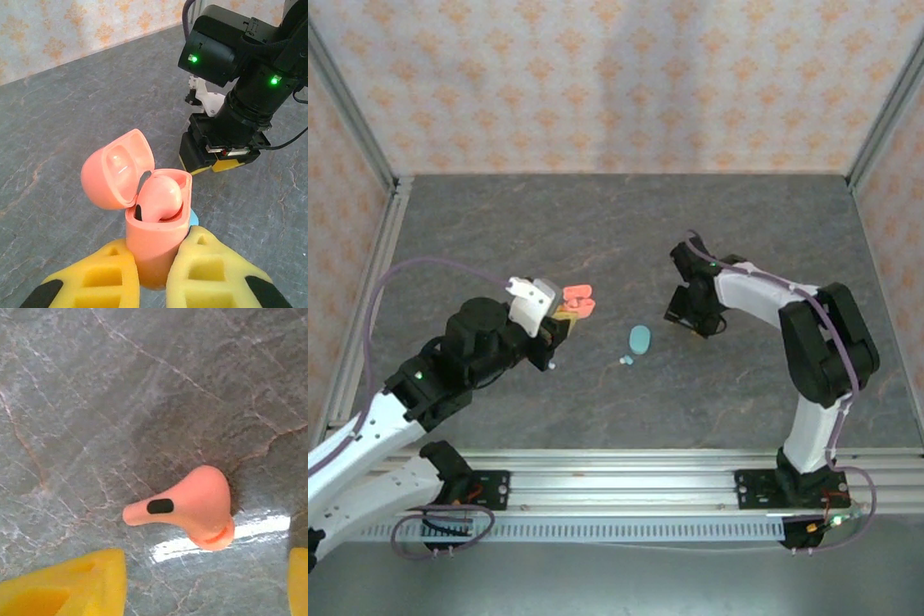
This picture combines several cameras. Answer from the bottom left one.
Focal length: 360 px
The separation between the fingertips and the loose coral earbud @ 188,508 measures 1.7 cm.
